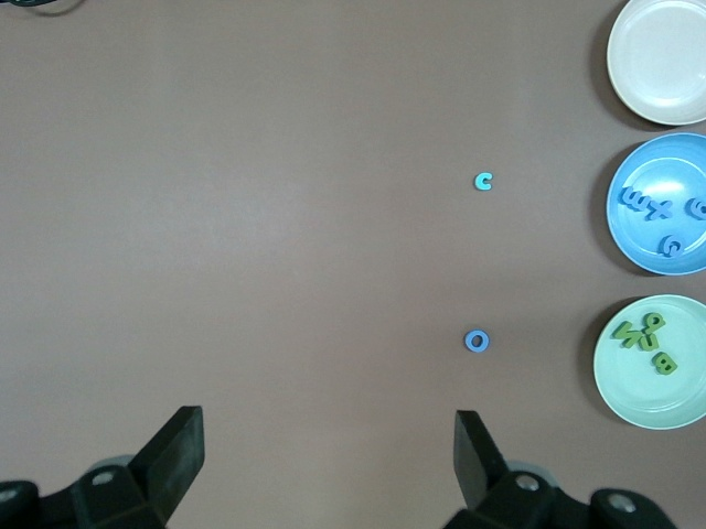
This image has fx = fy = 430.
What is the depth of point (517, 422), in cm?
64.8
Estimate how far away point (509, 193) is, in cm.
62.3
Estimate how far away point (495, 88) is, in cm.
61.3
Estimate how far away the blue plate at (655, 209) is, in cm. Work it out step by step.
Physical size ≈ 18.8 cm
Edges: (656, 139), (656, 272)
Size in pixels = 272 - 139 = 133 px
Distance from the camera = focal length * physical size / size in pixels = 430 * 18.8 / 133 = 60.8 cm
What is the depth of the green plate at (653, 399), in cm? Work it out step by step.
Physical size ≈ 19.2 cm
Edges: (649, 298), (649, 428)
Size in pixels = 428 - 298 = 130 px
Distance from the camera = focal length * physical size / size in pixels = 430 * 19.2 / 130 = 63.5 cm
